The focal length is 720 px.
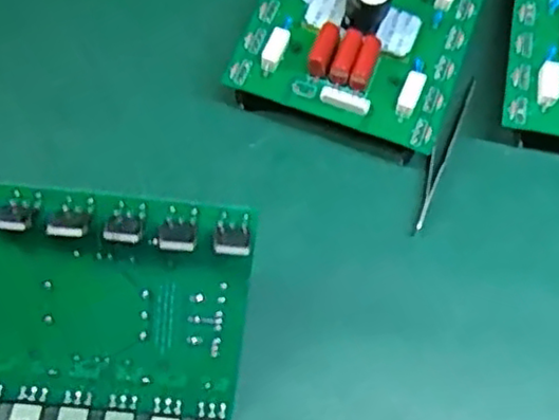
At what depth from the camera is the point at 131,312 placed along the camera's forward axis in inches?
13.34

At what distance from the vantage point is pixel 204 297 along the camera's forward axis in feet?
1.107

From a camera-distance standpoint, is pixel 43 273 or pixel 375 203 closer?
pixel 43 273

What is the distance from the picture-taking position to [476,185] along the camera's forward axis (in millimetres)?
423

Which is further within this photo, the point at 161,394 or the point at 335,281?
the point at 335,281

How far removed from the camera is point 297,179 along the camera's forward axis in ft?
1.389

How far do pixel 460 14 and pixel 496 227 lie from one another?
5.15 inches

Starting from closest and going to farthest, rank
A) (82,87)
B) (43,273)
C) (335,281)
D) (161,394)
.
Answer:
(43,273)
(161,394)
(335,281)
(82,87)

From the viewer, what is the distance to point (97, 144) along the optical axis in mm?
473

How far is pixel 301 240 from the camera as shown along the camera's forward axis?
413 millimetres

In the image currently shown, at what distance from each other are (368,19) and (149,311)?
0.674 ft

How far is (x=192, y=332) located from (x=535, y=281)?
0.193 m

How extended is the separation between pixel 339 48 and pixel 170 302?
174 mm

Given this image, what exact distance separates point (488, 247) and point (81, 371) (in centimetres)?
23.2

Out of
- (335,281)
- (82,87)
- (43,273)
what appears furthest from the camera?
(82,87)

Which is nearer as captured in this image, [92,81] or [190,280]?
[190,280]

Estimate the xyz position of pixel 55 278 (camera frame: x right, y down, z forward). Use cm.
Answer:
(-10.4, 3.2, 33.1)

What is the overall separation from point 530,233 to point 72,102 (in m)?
0.300

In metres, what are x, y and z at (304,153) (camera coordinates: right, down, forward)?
(0.015, -0.033, 0.427)

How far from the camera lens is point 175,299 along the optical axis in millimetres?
337

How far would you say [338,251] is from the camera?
1.353ft

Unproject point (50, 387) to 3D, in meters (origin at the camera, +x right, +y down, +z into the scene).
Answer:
(-0.117, 0.090, 0.360)

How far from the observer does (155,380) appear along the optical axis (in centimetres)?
35.9
